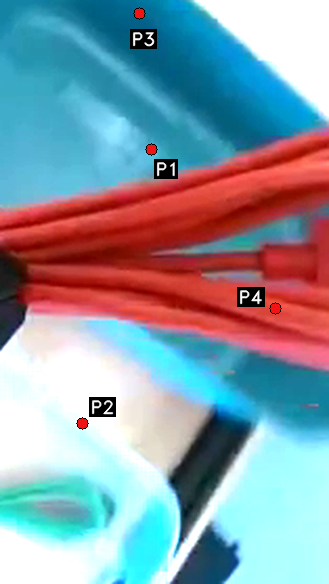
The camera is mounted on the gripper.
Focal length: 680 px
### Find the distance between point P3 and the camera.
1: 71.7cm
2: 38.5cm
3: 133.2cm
2

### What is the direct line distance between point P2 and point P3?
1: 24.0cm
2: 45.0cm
1

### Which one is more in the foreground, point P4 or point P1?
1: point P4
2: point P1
1

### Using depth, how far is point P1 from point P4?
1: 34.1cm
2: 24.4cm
1

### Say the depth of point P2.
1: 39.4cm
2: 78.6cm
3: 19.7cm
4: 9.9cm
1

